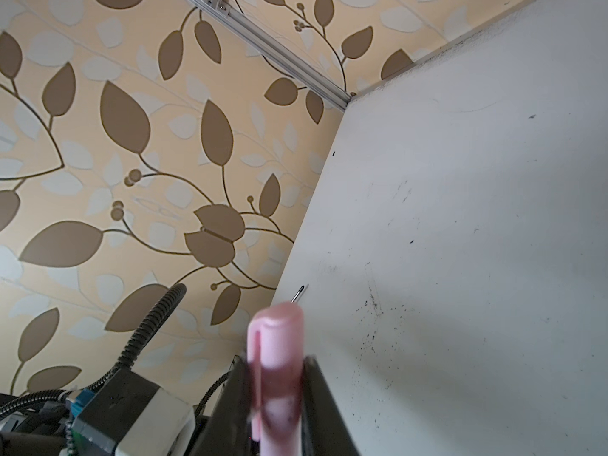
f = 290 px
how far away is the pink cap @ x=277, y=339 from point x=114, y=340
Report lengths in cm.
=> About 73.2 centimeters.
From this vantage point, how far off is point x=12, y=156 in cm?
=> About 51.9 centimeters.
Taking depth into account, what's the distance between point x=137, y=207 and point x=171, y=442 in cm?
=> About 61.6 centimeters.
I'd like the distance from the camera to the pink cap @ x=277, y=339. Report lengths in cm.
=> About 8.5 centimeters.
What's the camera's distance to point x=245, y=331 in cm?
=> About 77.6 centimeters.
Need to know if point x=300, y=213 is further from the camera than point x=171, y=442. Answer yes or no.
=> Yes.
